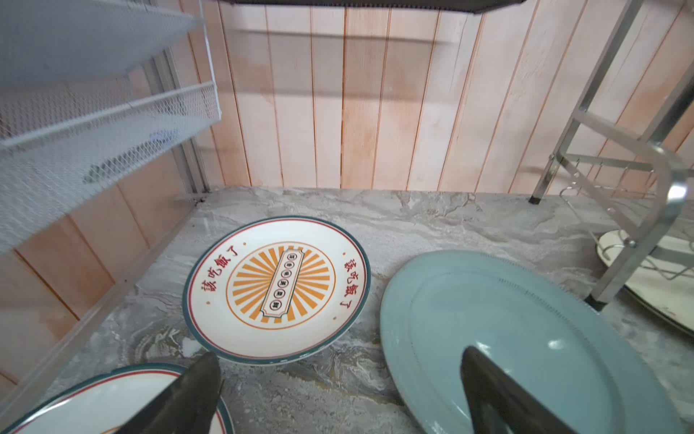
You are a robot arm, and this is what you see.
When the spot at (279, 109) and the grey-blue plate @ (500, 338) are compared by distance to the camera, the closer is the grey-blue plate @ (500, 338).
Out of the spot at (192, 304) and the spot at (312, 20), closest to the camera is the spot at (192, 304).
Of the spot at (123, 169) and the spot at (253, 278), the camera is farther from the spot at (253, 278).
Of the pair the spot at (447, 343) and the spot at (383, 292), the one farther out is the spot at (383, 292).
From the grey-blue plate @ (500, 338) to the spot at (192, 304) it is 31 cm.
